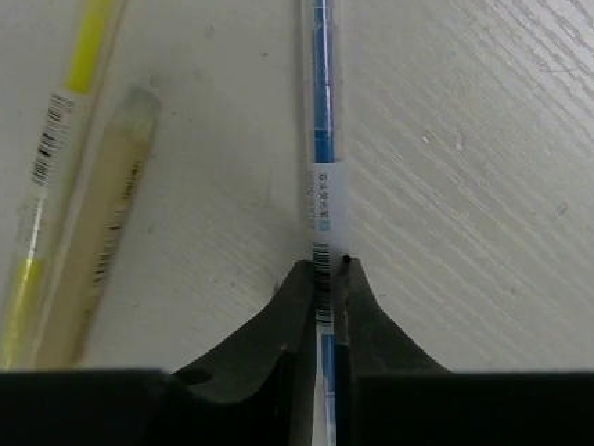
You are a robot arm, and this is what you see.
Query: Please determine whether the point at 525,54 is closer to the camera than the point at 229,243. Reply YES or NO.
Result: YES
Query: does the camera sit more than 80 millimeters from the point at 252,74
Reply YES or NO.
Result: YES
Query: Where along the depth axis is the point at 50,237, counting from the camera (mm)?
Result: 160 millimeters
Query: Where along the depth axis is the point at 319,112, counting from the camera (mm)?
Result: 139 millimeters
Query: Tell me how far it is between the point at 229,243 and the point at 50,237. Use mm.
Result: 51 millimeters
